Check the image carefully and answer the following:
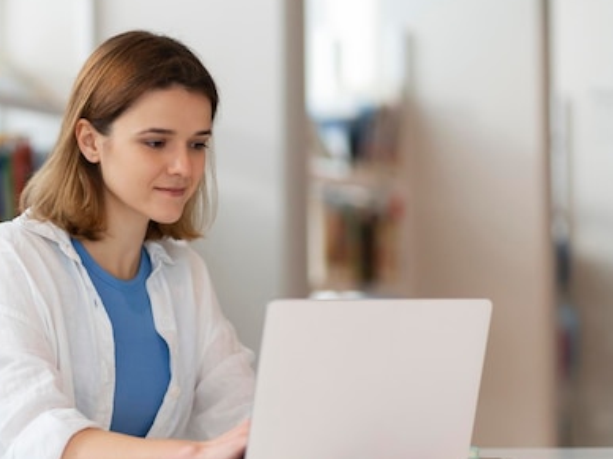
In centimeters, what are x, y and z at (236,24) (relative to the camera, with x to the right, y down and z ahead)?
(-18, -52, 379)

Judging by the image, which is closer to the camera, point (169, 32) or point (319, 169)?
point (169, 32)

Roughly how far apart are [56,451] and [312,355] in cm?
47

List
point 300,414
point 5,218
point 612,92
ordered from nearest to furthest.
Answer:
point 300,414
point 5,218
point 612,92

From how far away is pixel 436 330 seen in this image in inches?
64.0

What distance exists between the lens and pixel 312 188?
502cm

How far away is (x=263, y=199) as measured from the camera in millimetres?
3756

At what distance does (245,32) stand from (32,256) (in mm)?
1756

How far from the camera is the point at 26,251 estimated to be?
83.8 inches

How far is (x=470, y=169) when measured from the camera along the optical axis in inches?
222

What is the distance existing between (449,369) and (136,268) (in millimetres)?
824

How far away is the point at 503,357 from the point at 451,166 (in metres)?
0.75

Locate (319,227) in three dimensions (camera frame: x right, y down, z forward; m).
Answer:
(0.05, -0.01, 5.04)

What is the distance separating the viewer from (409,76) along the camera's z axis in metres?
5.70

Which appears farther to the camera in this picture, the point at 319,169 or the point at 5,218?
the point at 319,169

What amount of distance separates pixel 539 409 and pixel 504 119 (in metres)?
1.10

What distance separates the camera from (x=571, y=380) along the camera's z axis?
7.21 meters

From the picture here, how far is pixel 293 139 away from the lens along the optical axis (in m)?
3.78

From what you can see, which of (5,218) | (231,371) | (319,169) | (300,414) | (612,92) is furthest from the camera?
(612,92)

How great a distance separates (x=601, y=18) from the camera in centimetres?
702

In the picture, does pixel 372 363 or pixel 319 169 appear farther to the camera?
pixel 319 169

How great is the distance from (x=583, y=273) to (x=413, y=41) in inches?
73.3

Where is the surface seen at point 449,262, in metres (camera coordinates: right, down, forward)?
(0.54, 0.13, 5.70)
